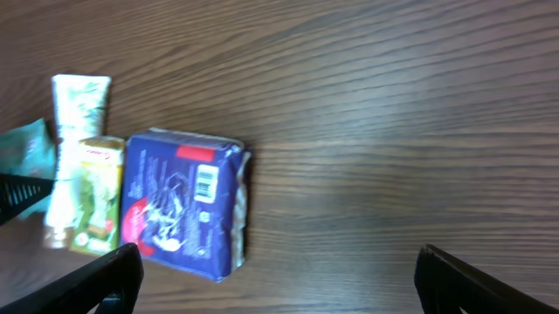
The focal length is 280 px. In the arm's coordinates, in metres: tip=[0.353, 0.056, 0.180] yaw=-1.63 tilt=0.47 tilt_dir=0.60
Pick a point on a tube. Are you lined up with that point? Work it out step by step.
Tube: at (80, 91)
Where the gripper would land: (335, 180)
Gap right in the image ≈ -0.310 m
Gap up in the image ≈ 0.098 m
Image right, in the arm's axes = (cos(yaw), sin(yaw)) = (cos(-1.63), sin(-1.63)) = (-0.059, -0.998)
Image up, in the arm's axes = (-sin(yaw), cos(yaw)) = (0.998, -0.059)
Move = gap right × image right + gap up × image up = -0.310 × (-0.059, -0.998) + 0.098 × (0.998, -0.059) = (0.116, 0.304) m
New position = tip + move = (0.353, 0.056) + (0.116, 0.304) = (0.469, 0.360) m
Length of the move = √(0.116² + 0.304²) = 0.325 m
Lined up (within 0.02 m)? 0.325 ≥ 0.02, so no
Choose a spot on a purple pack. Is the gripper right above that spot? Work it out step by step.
Purple pack: at (183, 213)
Where the gripper would land: (335, 180)
Gap right in the image ≈ -0.131 m
Gap up in the image ≈ -0.029 m
Image right, in the arm's axes = (cos(yaw), sin(yaw)) = (cos(-1.63), sin(-1.63)) = (-0.059, -0.998)
Image up, in the arm's axes = (-sin(yaw), cos(yaw)) = (0.998, -0.059)
Move = gap right × image right + gap up × image up = -0.131 × (-0.059, -0.998) + (-0.029) × (0.998, -0.059) = (-0.021, 0.132) m
New position = tip + move = (0.353, 0.056) + (-0.021, 0.132) = (0.332, 0.188) m
Length of the move = √((-0.021)² + 0.132²) = 0.134 m
Lined up (within 0.02 m)? 0.134 ≥ 0.02, so no
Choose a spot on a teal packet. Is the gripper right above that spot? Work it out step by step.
Teal packet: at (28, 151)
Where the gripper would land: (335, 180)
Gap right in the image ≈ -0.398 m
Gap up in the image ≈ 0.021 m
Image right, in the arm's axes = (cos(yaw), sin(yaw)) = (cos(-1.63), sin(-1.63)) = (-0.059, -0.998)
Image up, in the arm's axes = (-sin(yaw), cos(yaw)) = (0.998, -0.059)
Move = gap right × image right + gap up × image up = -0.398 × (-0.059, -0.998) + 0.021 × (0.998, -0.059) = (0.044, 0.396) m
New position = tip + move = (0.353, 0.056) + (0.044, 0.396) = (0.397, 0.452) m
Length of the move = √(0.044² + 0.396²) = 0.398 m
Lined up (within 0.02 m)? 0.398 ≥ 0.02, so no
